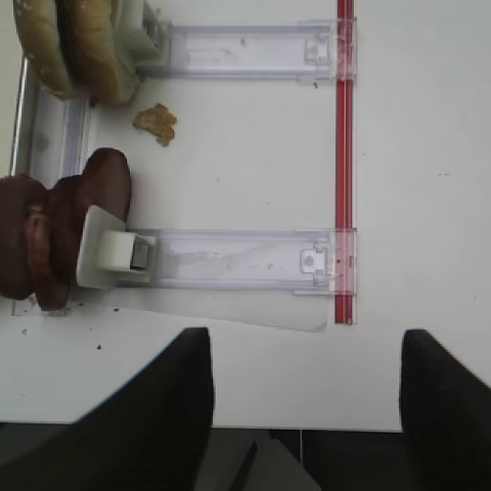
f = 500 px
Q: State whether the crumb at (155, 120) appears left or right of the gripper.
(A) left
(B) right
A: A
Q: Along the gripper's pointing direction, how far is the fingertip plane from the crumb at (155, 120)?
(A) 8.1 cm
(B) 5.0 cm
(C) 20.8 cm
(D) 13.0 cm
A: C
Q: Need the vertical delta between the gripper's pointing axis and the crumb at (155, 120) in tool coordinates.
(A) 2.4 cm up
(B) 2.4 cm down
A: A
